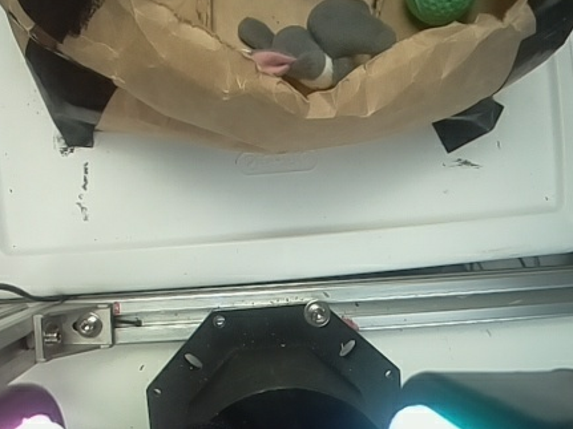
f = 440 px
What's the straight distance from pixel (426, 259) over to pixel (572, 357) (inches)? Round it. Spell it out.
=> Five inches
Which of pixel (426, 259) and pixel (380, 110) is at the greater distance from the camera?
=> Pixel (426, 259)
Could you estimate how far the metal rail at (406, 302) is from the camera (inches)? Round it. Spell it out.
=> Eleven inches
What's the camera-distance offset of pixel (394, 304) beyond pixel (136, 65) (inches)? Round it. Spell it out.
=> Five inches
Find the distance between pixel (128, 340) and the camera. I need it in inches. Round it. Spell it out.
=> Eleven inches
